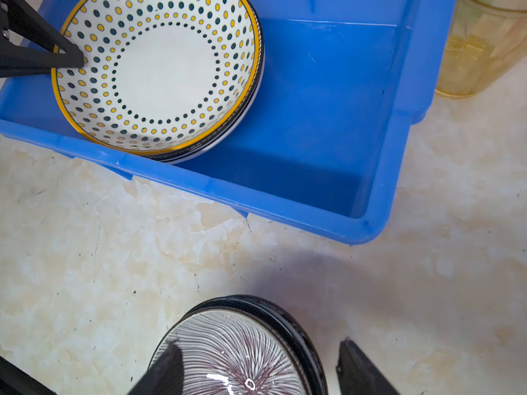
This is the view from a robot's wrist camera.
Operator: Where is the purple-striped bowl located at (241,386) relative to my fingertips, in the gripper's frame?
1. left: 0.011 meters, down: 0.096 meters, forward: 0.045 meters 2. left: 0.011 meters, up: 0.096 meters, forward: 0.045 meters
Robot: 1
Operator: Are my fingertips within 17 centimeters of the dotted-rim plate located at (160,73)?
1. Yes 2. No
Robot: 2
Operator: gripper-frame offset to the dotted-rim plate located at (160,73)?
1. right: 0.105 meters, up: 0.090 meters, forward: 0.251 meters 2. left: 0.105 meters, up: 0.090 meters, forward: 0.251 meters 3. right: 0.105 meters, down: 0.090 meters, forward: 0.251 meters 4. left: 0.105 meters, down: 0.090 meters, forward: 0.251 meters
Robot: 2
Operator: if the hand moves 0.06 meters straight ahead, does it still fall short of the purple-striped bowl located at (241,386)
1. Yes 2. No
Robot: 2
